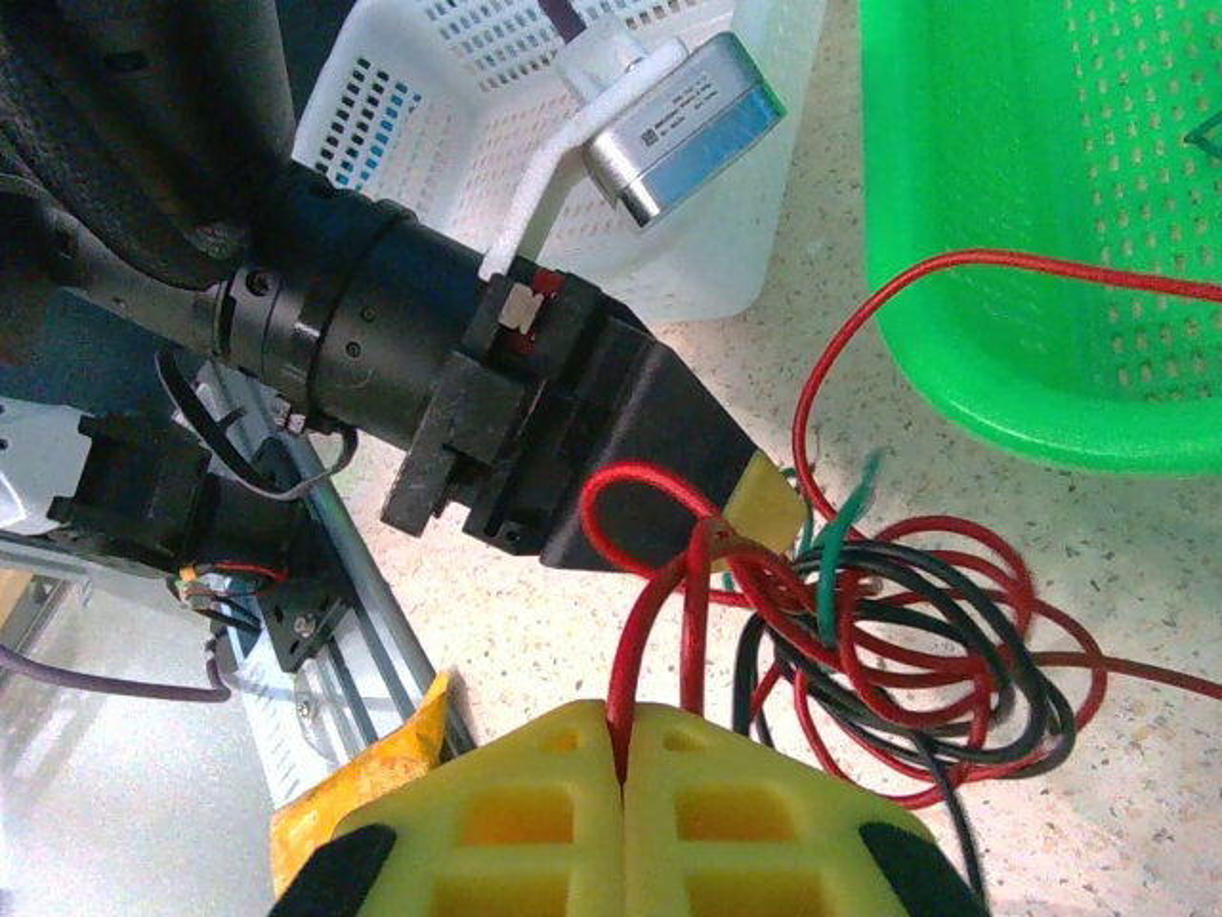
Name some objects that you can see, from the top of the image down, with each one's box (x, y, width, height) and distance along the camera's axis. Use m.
- green plastic basket: [861, 0, 361, 474], 0.277 m
- white plastic basket: [294, 0, 531, 323], 0.532 m

